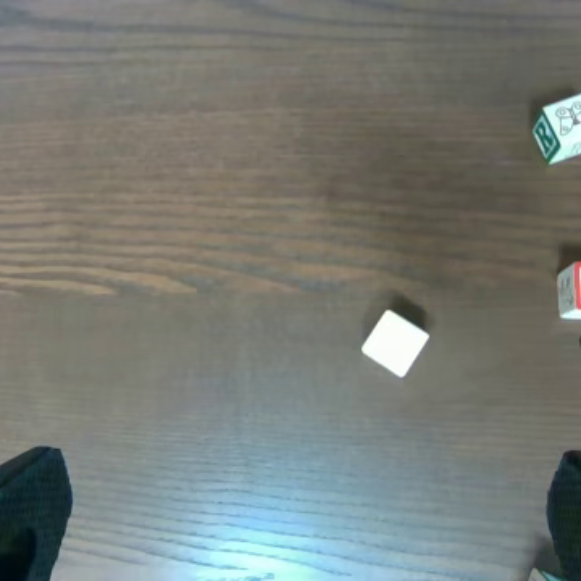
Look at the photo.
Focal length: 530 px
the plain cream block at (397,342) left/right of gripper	Right
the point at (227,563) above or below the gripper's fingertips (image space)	Below
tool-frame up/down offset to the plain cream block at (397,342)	Down: 0.096 metres
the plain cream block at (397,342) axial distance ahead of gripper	0.201 metres
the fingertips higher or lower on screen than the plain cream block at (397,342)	Lower
